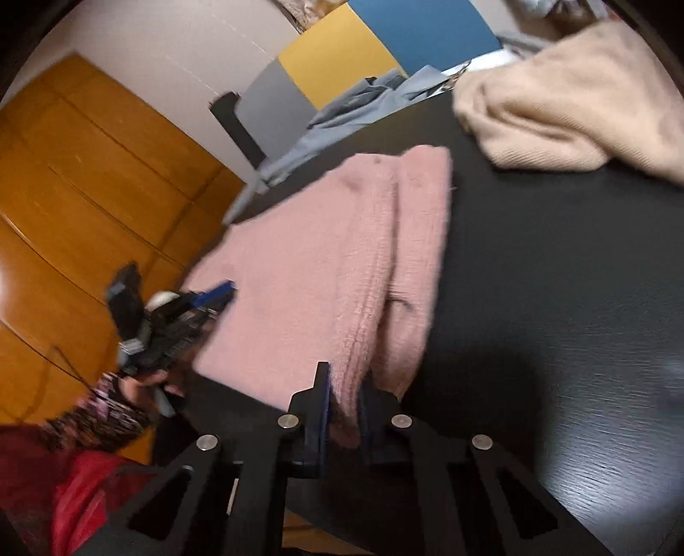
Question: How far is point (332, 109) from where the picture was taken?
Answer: 735 mm.

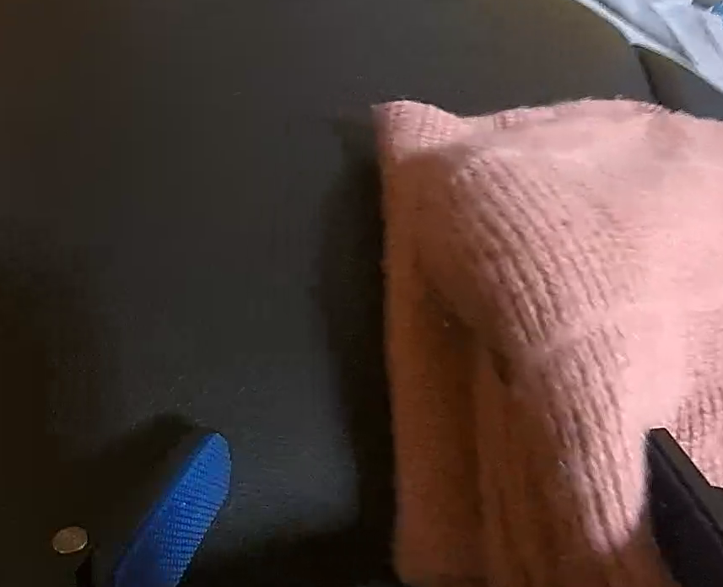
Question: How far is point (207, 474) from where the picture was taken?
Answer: 97 mm.

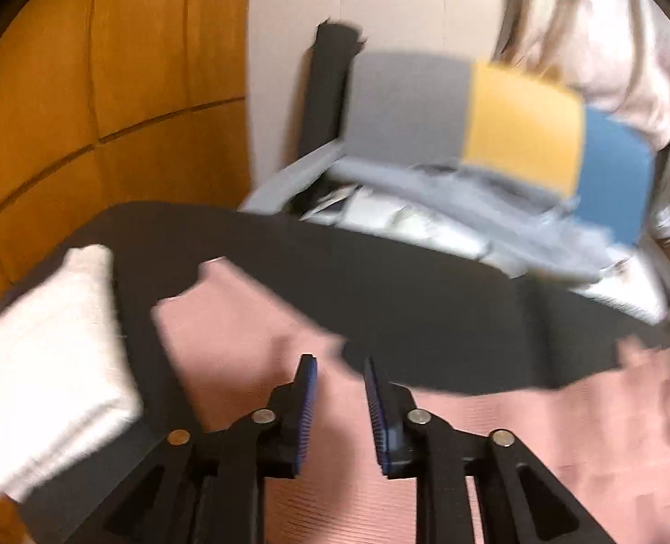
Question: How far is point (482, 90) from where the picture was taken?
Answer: 606 mm.

